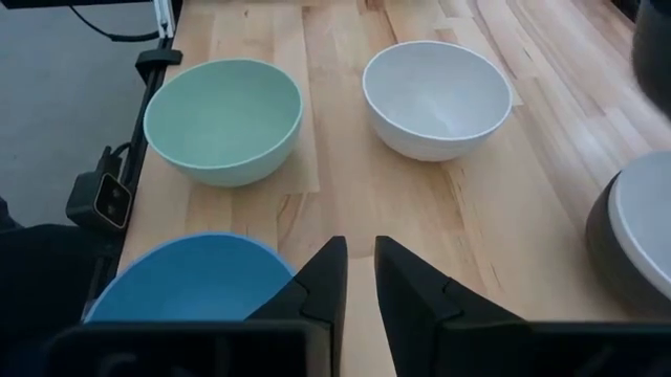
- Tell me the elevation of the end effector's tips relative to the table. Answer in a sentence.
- I'd estimate 200 mm.
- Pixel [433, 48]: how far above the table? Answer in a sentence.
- Its height is 68 mm.
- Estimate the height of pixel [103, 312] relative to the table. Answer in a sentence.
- It's 64 mm up.
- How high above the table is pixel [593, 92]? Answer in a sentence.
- It's 0 mm up.
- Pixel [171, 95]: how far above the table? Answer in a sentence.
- Its height is 67 mm.
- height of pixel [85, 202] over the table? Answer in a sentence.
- It's 52 mm up.
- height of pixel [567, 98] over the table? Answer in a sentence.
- It's 0 mm up.
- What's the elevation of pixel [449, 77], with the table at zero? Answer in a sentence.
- It's 47 mm up.
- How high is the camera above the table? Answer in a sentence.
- The camera is at 301 mm.
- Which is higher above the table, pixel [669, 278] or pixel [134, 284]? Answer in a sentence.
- It's pixel [669, 278].
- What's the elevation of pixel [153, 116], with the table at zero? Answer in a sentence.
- It's 71 mm up.
